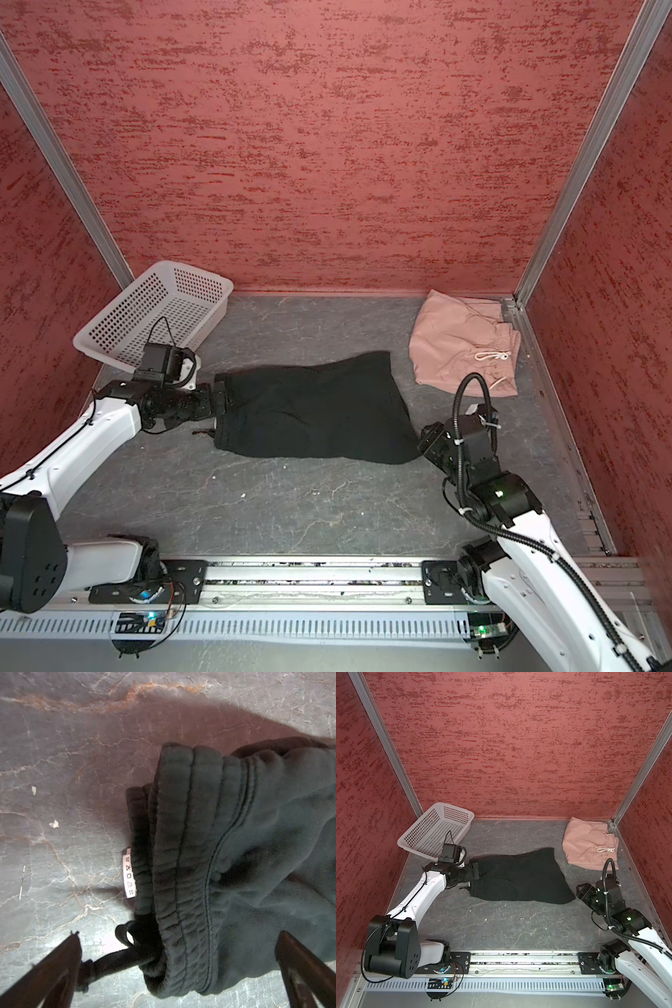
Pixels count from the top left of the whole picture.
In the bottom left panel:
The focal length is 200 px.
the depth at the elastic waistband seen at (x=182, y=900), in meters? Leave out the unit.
0.13
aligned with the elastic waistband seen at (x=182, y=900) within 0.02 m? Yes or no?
yes
